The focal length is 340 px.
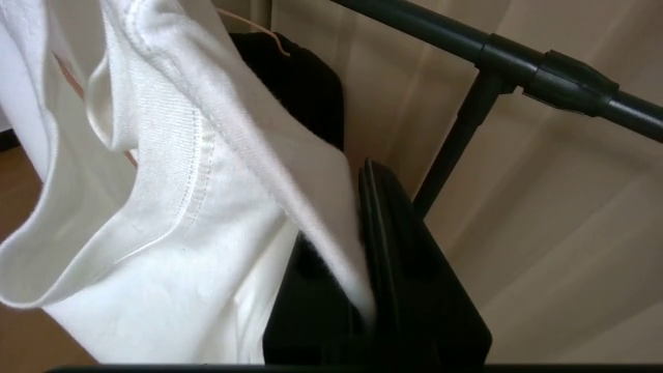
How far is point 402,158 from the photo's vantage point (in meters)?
0.65

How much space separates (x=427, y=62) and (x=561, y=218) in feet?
1.03

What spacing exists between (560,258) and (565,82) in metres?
0.45

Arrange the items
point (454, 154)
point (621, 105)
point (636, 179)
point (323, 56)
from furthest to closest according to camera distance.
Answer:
1. point (323, 56)
2. point (636, 179)
3. point (454, 154)
4. point (621, 105)

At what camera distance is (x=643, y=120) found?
213 millimetres

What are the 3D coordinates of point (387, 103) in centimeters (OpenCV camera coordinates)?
(10.4, -14.7, 59.6)

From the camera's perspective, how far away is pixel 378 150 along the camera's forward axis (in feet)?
2.25

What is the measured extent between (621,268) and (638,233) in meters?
0.08

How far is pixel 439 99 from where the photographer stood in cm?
52.8

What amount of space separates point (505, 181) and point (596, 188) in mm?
118

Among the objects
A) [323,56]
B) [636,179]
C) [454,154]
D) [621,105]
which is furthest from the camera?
[323,56]

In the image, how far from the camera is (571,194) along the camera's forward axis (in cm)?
47.9

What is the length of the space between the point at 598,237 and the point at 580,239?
0.95 inches

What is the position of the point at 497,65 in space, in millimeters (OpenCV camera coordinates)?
(119, -85, 236)

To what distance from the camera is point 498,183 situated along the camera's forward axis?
0.55m

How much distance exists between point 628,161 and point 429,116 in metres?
0.27

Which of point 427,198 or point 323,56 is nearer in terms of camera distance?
point 427,198

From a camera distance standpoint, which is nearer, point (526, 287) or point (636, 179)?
point (636, 179)

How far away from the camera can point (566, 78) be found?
0.22m

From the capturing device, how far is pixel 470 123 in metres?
0.28

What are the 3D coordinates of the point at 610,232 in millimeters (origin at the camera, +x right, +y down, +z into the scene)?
(402, 67, 473)

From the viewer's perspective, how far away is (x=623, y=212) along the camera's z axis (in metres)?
0.45

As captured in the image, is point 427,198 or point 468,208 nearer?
point 427,198
